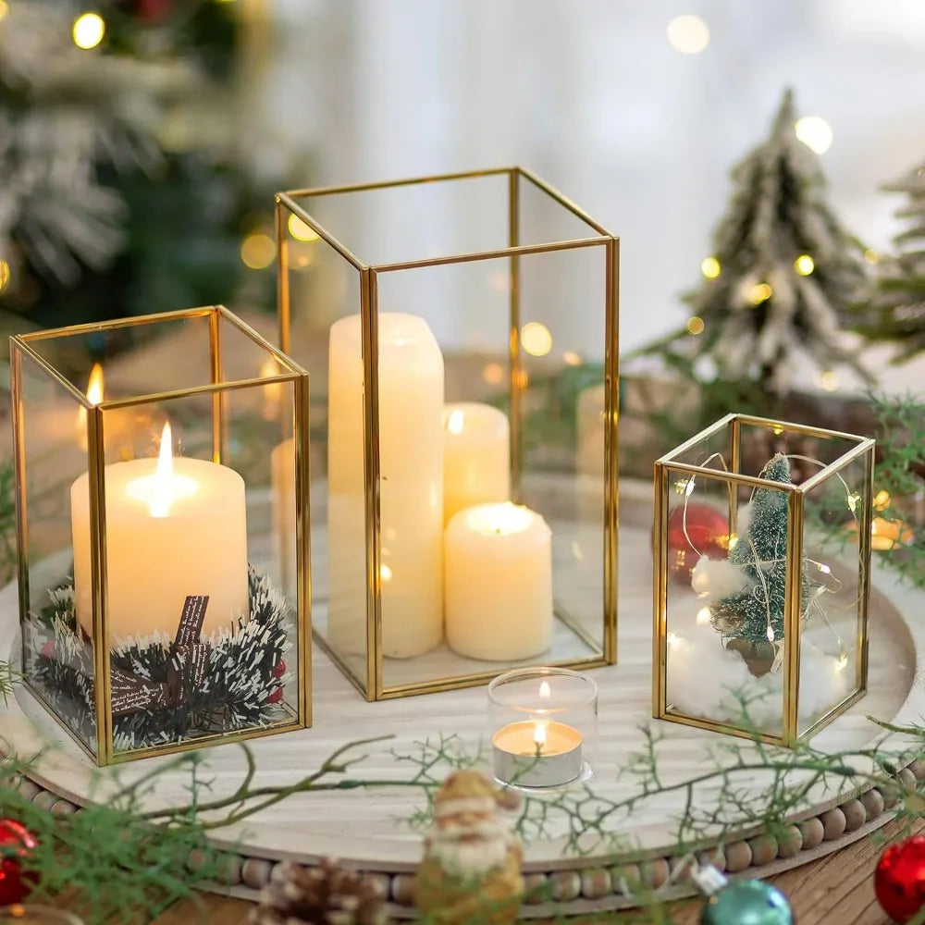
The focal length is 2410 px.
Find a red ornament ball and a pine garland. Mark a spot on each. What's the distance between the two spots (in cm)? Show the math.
Red ornament ball: pixel (695, 538), depth ≈ 106.2 cm
Pine garland: pixel (150, 660), depth ≈ 102.8 cm
Gap in the image plane ≈ 24.1 cm
Depth gap = 106.2 - 102.8 = 3.4 cm
Total distance = sqrt(gap in the image plane^2 + depth gap^2) = sqrt(24.1^2 + 3.4^2) = 24.3 cm
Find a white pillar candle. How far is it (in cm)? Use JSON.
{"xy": [397, 485], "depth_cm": 111.1}
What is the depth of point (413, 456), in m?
1.111
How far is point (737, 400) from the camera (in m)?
1.354
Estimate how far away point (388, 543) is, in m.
1.117
